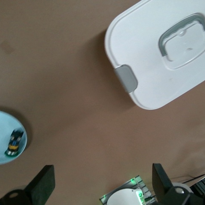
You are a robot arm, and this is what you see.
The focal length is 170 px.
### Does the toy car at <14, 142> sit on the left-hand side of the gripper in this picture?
Yes.

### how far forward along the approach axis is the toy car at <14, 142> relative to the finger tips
12.4 in.

